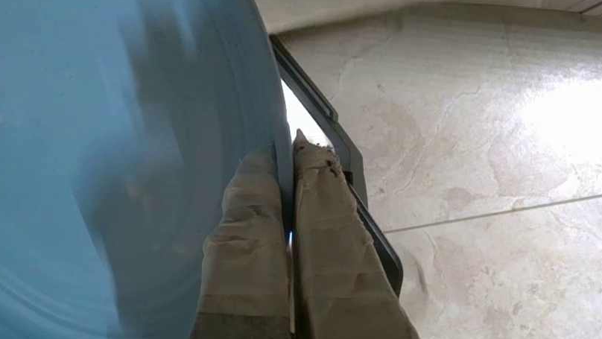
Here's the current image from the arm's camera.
Camera distance of the spot at pixel column 399, row 162? Round it. About 26 inches
Camera distance of the spot at pixel column 353, row 94? Round it. About 26 inches
Camera distance of the spot at pixel column 585, row 153? Round it. About 23 inches
